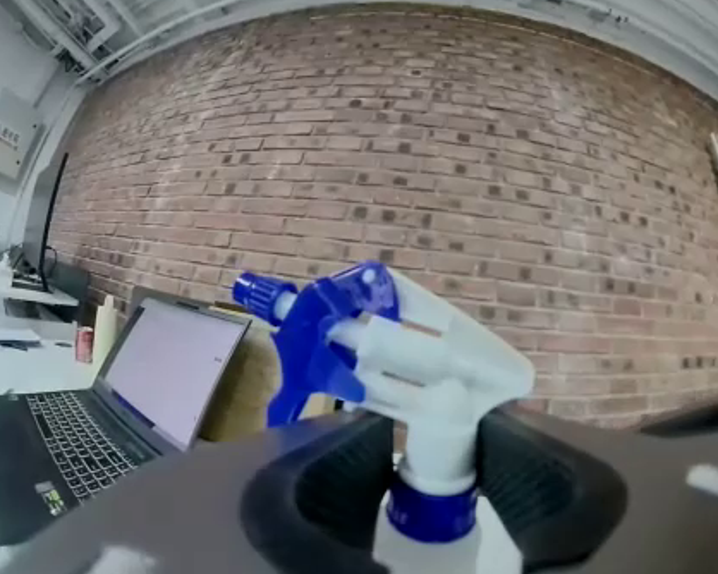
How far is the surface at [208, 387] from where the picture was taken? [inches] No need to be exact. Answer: 14
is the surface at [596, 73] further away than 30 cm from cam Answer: yes
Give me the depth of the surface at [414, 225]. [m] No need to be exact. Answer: 0.66
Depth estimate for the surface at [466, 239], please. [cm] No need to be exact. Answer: 62
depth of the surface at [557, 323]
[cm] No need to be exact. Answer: 53
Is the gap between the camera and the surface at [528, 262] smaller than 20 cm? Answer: no
